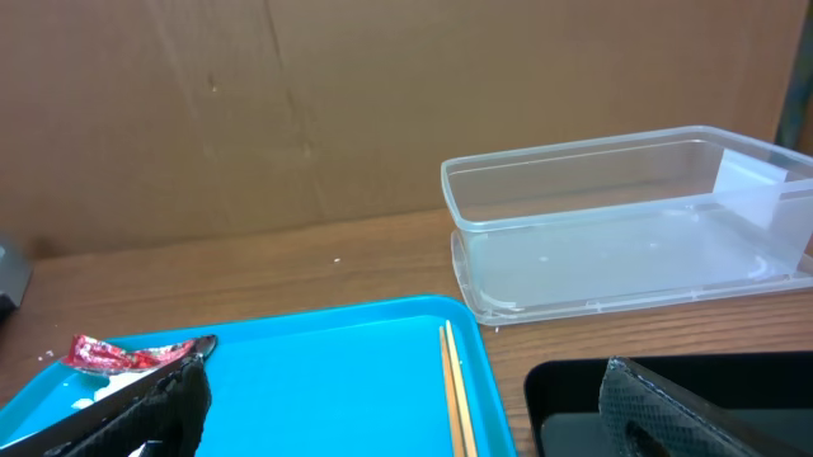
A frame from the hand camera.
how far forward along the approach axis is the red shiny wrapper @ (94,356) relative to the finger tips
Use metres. 0.21 m
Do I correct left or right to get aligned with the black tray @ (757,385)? Right
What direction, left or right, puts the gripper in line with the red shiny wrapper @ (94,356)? Left
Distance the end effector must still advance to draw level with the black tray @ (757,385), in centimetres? 12 cm
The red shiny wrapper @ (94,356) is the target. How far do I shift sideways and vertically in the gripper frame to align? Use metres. Left by 0.28 m; down by 0.19 m
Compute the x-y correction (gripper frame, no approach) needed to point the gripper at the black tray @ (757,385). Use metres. Right by 0.22 m; down by 0.13 m
